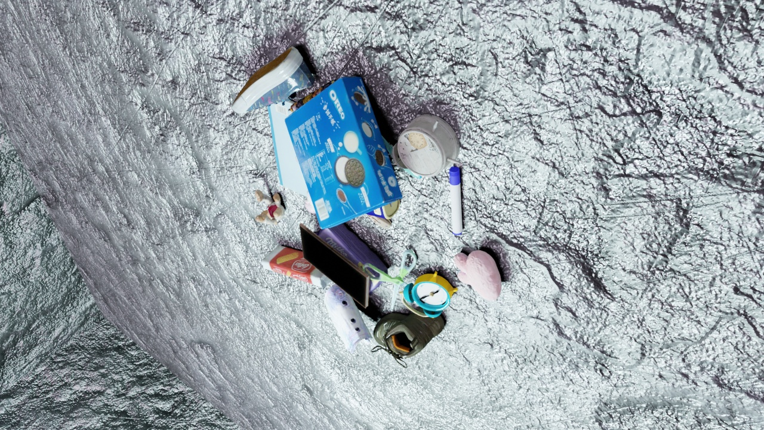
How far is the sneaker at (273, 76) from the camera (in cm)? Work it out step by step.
Opposite edges: (231, 107), (306, 63)
True span across the view ≈ 17.4 cm
Span in pixels = √((306 - 231)² + (107 - 63)²) = 87 px
Focal length ≈ 550 px
Depth = focal length · true span / span in pixels = 550 · 17.4 / 87 = 110.0 cm
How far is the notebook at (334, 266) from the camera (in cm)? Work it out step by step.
Opposite edges: (300, 233), (369, 291)
True span across the view ≈ 20.9 cm
Span in pixels = √((369 - 300)² + (291 - 233)²) = 90 px
Depth = focal length · true span / span in pixels = 550 · 20.9 / 90 = 127.7 cm
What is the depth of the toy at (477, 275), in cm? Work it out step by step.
Opposite edges: (483, 251), (484, 298)
True span across the view ≈ 9.2 cm
Span in pixels = √((484 - 483)² + (298 - 251)²) = 47 px
Depth = focal length · true span / span in pixels = 550 · 9.2 / 47 = 107.7 cm
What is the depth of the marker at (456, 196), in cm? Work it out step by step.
Opposite edges: (454, 165), (457, 235)
True span across the view ≈ 12.8 cm
Span in pixels = √((457 - 454)² + (235 - 165)²) = 70 px
Depth = focal length · true span / span in pixels = 550 · 12.8 / 70 = 100.6 cm
